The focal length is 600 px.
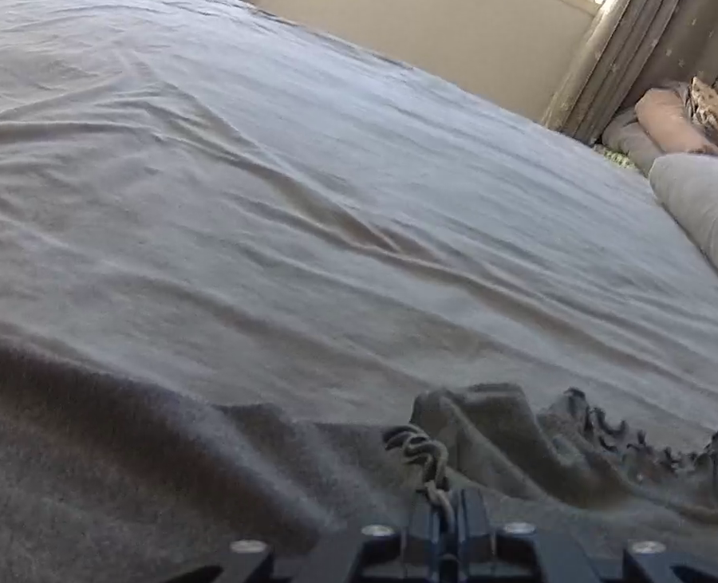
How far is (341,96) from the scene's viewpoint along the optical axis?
76.1 centimetres

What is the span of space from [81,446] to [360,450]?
0.103m

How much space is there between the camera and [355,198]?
443mm

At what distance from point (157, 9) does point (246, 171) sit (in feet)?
2.325

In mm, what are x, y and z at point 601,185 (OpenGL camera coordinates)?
(415, 194, -973)

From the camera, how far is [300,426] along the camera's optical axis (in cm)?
21.3

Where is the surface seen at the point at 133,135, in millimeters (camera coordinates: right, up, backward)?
(-162, 113, -396)

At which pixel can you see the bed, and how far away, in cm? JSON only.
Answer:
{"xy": [211, 159], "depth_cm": 40.8}

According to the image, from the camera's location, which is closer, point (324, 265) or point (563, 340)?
point (324, 265)

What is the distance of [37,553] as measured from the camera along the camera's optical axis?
132 millimetres

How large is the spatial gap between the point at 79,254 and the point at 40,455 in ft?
0.409

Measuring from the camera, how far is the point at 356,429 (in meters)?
0.228

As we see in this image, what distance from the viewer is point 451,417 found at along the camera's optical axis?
222 mm

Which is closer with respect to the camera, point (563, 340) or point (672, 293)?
point (563, 340)

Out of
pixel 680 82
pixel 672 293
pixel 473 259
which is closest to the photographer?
pixel 473 259

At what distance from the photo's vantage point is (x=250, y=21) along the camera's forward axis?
1112 millimetres

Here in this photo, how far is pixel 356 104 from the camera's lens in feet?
2.477

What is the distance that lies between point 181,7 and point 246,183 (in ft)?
2.876
